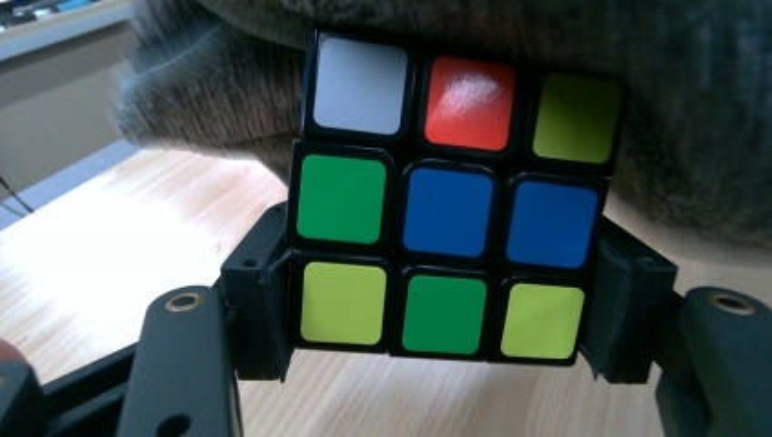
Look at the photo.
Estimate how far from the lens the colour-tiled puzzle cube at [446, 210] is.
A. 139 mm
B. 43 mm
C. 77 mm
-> C
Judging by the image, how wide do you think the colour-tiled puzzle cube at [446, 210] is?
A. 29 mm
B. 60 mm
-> B
